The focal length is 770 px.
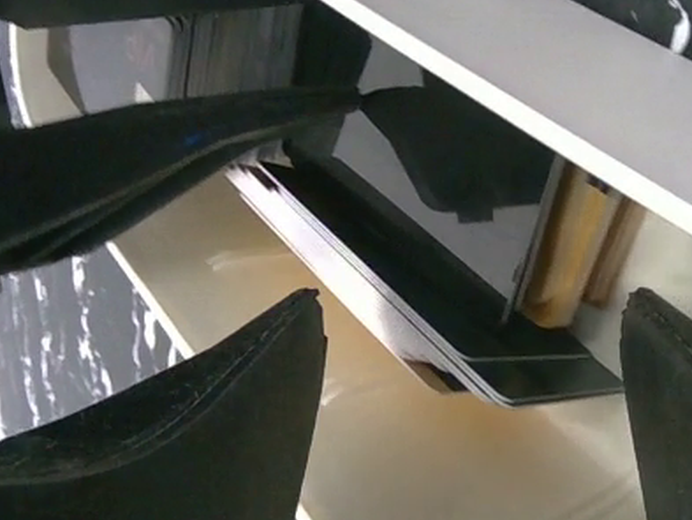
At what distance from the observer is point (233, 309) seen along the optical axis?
21.4 centimetres

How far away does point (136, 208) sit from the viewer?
0.161 metres

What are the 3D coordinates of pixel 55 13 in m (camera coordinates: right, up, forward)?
(-0.060, 0.052, 0.168)

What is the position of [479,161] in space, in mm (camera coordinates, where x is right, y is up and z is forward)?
(28, 21, 159)

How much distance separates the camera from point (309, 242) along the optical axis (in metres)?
0.193

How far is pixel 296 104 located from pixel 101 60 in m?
0.095

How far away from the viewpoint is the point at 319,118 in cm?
16.9

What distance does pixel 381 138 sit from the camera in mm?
181

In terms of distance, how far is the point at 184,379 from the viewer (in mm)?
104

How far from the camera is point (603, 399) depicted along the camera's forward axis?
0.599 ft

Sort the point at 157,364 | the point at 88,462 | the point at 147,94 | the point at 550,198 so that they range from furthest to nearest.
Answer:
the point at 157,364
the point at 147,94
the point at 550,198
the point at 88,462

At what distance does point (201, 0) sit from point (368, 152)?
0.165 ft

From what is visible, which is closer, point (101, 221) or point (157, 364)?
point (101, 221)

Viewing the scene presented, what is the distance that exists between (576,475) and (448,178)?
3.08 inches

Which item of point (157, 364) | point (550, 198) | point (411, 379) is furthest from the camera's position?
point (157, 364)

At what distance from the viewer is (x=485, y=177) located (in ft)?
0.521

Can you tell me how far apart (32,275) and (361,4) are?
52.3cm

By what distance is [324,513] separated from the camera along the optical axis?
16.1cm

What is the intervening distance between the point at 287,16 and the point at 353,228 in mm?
58

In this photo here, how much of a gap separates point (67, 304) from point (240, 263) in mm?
344

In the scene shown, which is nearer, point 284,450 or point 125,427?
point 125,427

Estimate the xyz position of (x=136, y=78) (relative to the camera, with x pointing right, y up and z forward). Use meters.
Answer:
(-0.056, 0.050, 0.218)
